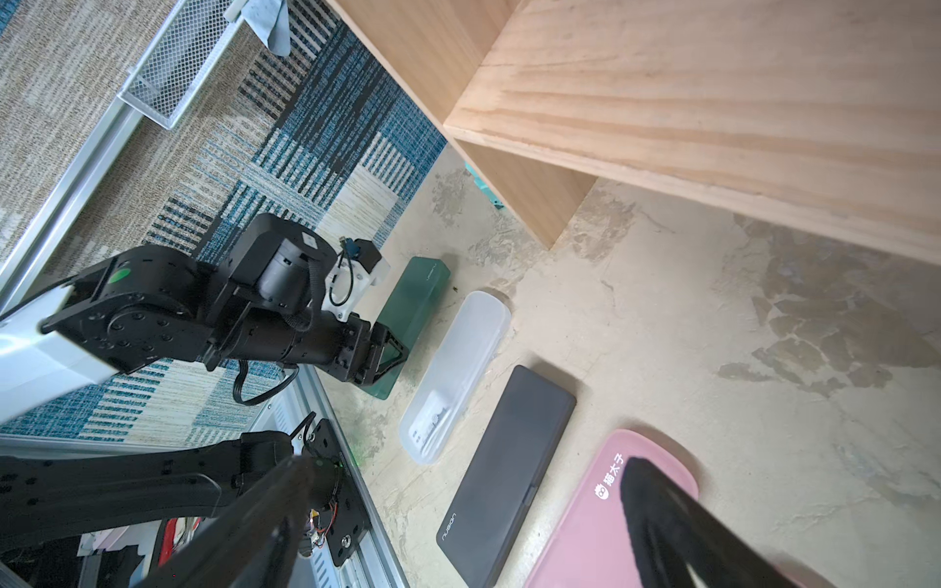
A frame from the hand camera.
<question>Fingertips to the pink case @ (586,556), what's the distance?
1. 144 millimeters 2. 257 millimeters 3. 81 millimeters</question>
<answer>2</answer>
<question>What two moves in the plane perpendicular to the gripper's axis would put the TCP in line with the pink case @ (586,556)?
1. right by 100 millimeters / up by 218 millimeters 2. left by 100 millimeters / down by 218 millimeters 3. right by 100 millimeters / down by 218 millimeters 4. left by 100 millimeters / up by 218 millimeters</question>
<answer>3</answer>
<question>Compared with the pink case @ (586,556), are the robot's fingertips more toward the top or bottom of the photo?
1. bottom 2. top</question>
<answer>2</answer>
